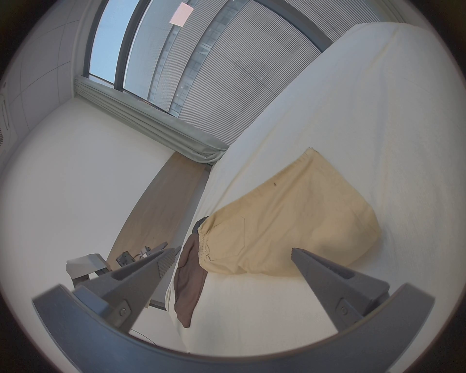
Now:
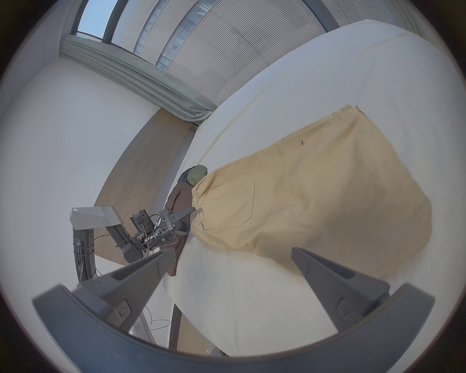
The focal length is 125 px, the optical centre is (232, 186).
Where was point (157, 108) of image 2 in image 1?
[172, 151]
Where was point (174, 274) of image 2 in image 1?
[189, 324]
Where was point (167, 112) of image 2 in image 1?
[181, 155]
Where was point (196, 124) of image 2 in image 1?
[210, 165]
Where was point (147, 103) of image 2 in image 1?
[162, 147]
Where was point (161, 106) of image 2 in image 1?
[175, 149]
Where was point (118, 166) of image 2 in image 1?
[135, 210]
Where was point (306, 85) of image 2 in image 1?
[314, 127]
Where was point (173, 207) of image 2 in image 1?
[188, 259]
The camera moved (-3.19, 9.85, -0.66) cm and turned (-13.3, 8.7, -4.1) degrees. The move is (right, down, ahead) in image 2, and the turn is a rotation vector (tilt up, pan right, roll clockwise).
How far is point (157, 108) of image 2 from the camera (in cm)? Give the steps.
In image 1: (172, 151)
Lens distortion: too large to triangulate
Depth by eye ≈ 107.3 cm
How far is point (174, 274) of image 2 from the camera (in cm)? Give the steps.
In image 1: (189, 324)
Lens distortion: too large to triangulate
Depth by eye ≈ 37.6 cm
